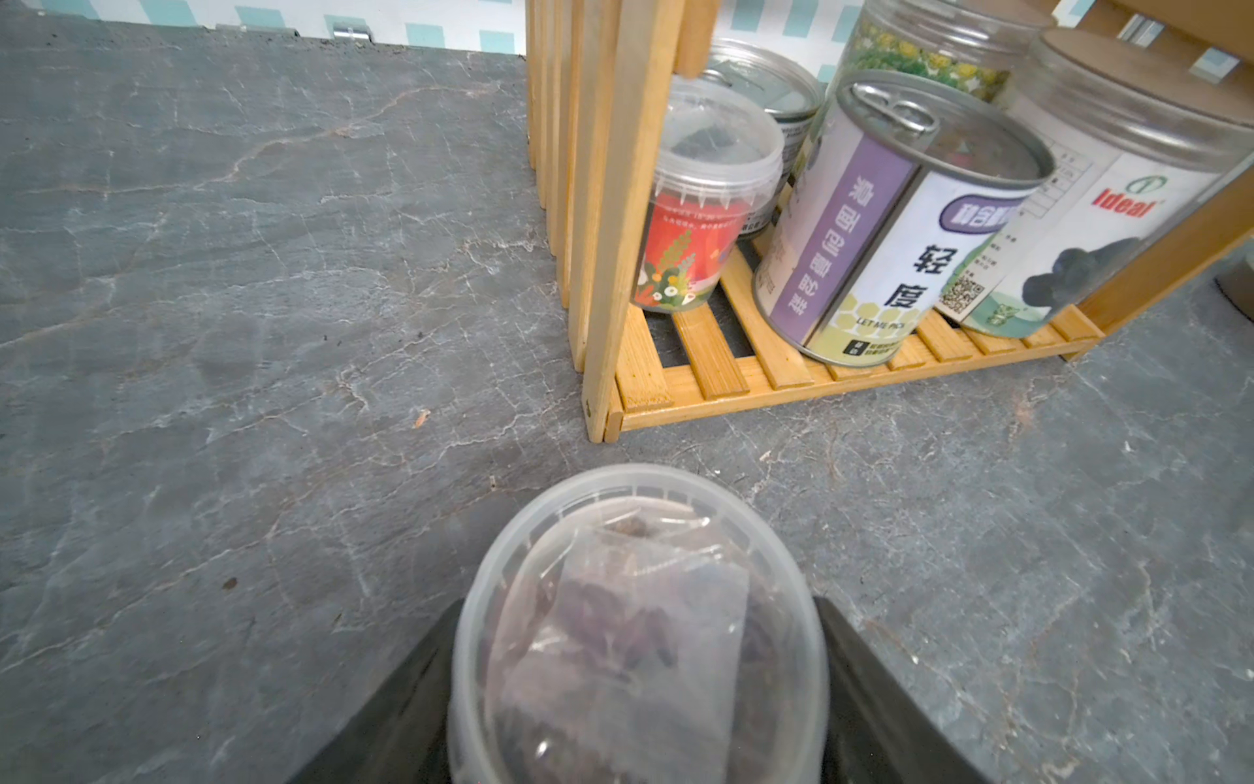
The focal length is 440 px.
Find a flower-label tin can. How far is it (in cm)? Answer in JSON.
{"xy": [921, 175], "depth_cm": 13.2}
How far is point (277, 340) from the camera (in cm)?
18.0
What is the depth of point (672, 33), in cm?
7.2
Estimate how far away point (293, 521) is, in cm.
14.3
